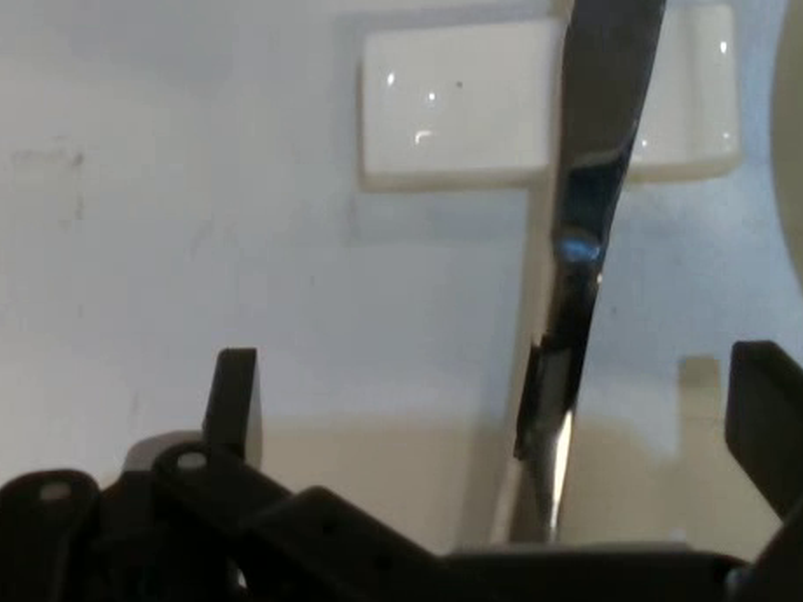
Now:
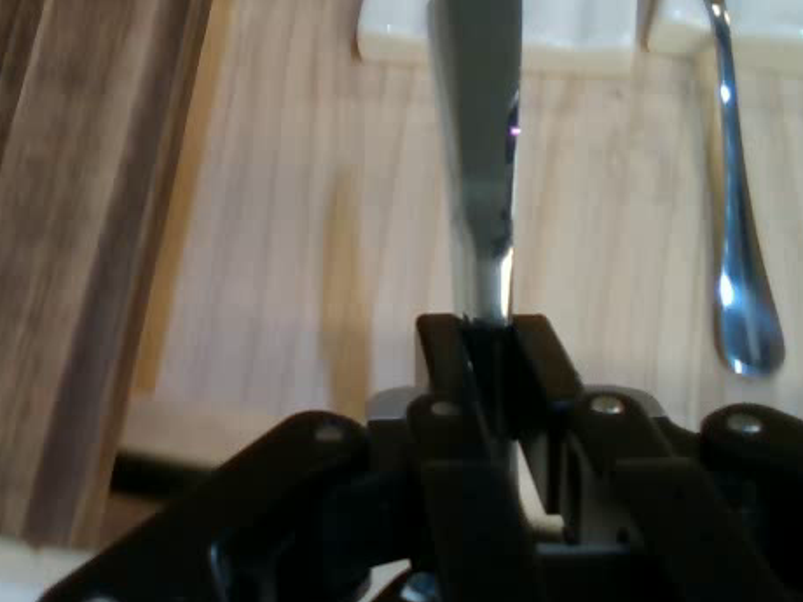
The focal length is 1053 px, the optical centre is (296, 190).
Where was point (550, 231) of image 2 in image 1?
out of view
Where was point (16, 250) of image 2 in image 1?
out of view
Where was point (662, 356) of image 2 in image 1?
out of view
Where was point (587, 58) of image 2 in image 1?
out of view
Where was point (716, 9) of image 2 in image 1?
out of view
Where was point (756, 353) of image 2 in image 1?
out of view
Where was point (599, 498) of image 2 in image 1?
on the gripper
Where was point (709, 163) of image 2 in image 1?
out of view
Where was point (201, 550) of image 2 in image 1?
on the gripper
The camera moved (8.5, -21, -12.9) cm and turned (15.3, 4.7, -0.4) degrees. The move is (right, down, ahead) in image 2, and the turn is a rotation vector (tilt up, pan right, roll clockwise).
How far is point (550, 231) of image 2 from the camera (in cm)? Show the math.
Match in image 1: out of view, so can't triangulate
Estimated depth ~ 39.5 cm
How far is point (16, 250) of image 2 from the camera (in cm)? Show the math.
Match in image 1: out of view, so can't triangulate
Estimated depth ~ 30.4 cm
